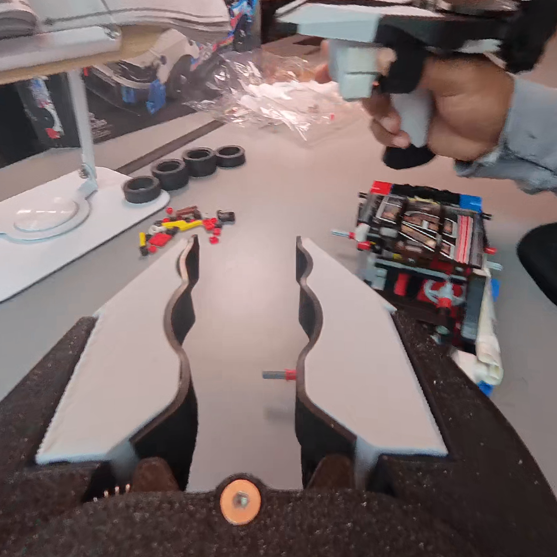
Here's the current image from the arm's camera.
Query: Pixel (79,322) — depth? Roughly is fine.
Result: 0.09 m or so.
Query: Report the depth value at the part-built model at (423,256). Roughly is fine.
Result: Approximately 0.22 m.
Query: Estimate the true distance between pixel (335,329) and pixel (171,366). Roughly is fine.
Result: I get 0.04 m.
Query: Depth estimate for the grey worktop at (247,333), please. Roughly is fine.
Result: It's 0.26 m away.
Query: How far are the grey worktop at (247,333) and the part-built model at (423,256) from each other? Roughly is fine.
Result: Estimated: 0.13 m.
